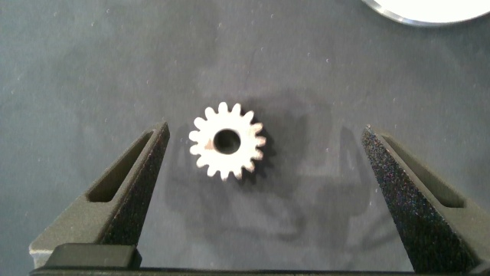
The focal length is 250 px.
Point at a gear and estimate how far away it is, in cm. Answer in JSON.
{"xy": [228, 141], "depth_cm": 16.0}
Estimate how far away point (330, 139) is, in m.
0.164
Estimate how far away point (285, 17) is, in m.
0.156
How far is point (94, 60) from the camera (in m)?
0.156
